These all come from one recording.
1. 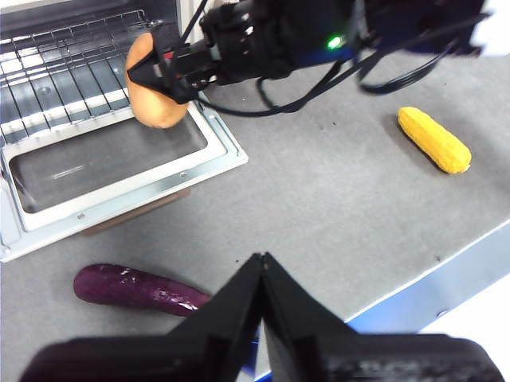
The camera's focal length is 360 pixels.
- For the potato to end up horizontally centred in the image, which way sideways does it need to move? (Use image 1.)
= right
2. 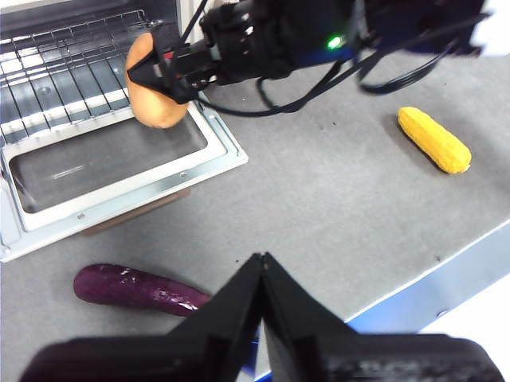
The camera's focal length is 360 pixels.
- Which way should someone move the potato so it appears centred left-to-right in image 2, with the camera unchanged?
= right
